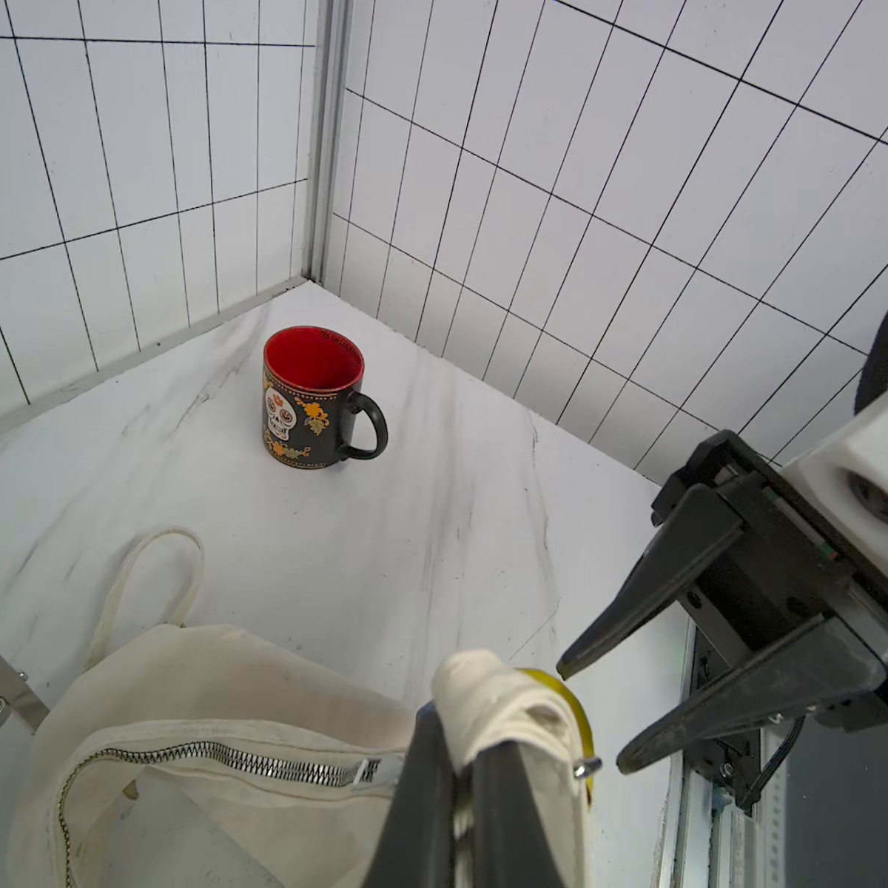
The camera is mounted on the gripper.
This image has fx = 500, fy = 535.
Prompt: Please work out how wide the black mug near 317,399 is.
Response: Roughly 10.2 cm.

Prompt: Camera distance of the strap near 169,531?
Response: Roughly 45.8 cm.

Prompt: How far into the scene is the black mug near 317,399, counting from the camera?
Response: Roughly 48.4 cm.

